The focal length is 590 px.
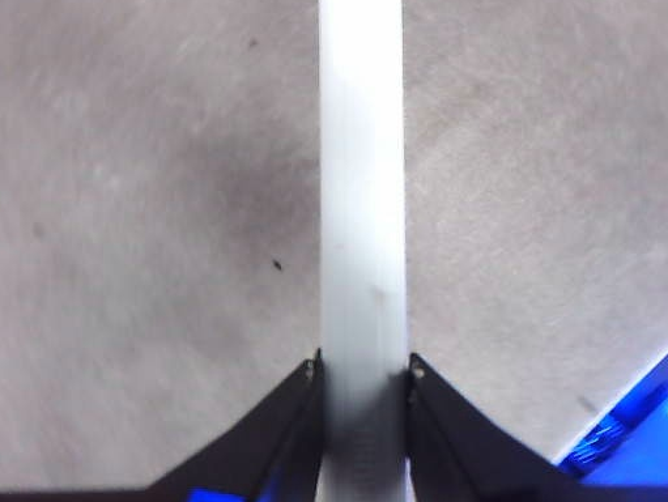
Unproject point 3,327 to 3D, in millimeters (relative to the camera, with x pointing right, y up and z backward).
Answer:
(-161, -37, -300)

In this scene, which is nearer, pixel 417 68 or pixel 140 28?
pixel 417 68

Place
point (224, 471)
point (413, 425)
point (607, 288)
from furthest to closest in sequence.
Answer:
point (607, 288) → point (413, 425) → point (224, 471)

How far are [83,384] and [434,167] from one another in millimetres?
200

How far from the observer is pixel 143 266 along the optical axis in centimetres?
30.0

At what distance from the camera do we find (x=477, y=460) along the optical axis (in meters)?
0.08

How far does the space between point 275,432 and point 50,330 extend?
239 millimetres

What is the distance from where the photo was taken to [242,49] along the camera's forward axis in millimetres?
320

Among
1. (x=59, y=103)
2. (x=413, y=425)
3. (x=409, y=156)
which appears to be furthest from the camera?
(x=59, y=103)

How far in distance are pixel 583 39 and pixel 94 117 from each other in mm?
258

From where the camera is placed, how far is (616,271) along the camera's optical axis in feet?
0.91

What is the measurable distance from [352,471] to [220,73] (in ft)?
0.83

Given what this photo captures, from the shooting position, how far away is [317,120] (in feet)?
1.01

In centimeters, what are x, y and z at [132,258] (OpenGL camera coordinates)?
(-10.0, -0.4, -30.1)

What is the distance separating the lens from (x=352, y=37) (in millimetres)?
118

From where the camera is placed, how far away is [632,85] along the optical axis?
296 millimetres

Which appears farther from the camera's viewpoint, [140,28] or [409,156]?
[140,28]

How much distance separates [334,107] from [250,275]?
0.18 meters

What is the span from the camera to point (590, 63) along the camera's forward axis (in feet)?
0.99

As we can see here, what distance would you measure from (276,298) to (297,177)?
63 mm

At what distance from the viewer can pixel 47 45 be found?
332 millimetres

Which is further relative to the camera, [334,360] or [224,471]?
[334,360]

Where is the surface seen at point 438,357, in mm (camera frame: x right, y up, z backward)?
(49, -50, -276)
